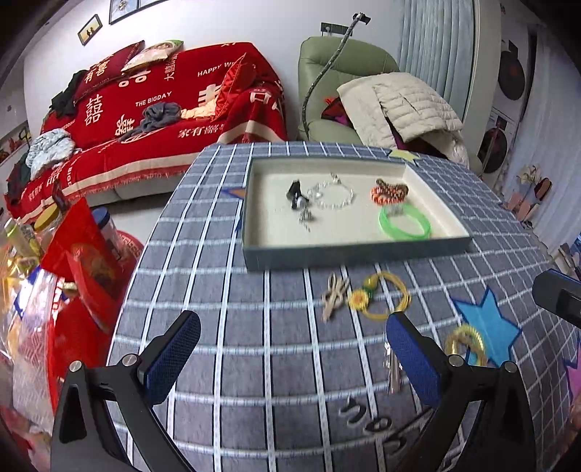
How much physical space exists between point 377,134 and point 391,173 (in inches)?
16.02

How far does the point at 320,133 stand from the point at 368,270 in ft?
2.331

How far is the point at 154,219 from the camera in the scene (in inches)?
44.61

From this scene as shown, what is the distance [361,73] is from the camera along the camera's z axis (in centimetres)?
103.3

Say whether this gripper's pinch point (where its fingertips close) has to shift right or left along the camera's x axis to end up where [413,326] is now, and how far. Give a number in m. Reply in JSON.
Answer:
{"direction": "right", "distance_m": 0.056}

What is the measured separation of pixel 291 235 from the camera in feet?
0.859

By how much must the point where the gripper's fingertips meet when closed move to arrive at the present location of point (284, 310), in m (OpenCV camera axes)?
(-0.007, 0.020, 0.065)

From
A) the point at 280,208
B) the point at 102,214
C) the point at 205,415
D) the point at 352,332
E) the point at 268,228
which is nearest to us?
the point at 205,415

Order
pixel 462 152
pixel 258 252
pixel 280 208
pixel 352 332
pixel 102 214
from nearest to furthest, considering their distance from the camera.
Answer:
pixel 352 332, pixel 258 252, pixel 280 208, pixel 102 214, pixel 462 152

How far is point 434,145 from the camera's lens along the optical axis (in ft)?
2.251

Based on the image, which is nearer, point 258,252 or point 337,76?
point 258,252

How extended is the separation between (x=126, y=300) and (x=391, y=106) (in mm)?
893

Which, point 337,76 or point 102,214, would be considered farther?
point 337,76

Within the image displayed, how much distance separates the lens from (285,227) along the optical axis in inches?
10.65

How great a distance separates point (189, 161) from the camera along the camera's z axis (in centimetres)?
93.0

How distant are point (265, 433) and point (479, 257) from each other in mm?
344

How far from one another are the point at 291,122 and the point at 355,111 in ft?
3.078

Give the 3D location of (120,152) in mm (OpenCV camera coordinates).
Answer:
(-947, -525, 870)

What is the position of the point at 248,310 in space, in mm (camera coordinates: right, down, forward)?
(-40, 55, 194)

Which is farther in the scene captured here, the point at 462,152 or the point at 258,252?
the point at 462,152

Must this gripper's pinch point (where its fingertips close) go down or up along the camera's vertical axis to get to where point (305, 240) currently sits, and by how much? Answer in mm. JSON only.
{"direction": "up", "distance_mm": 44}

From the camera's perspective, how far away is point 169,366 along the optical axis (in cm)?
7.1

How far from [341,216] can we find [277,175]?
0.142 metres

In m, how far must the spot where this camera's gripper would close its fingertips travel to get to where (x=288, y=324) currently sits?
0.064

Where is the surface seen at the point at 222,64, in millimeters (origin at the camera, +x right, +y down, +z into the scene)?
(-481, -1253, 1085)

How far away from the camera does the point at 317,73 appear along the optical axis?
976 mm

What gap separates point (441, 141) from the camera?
2.220 ft
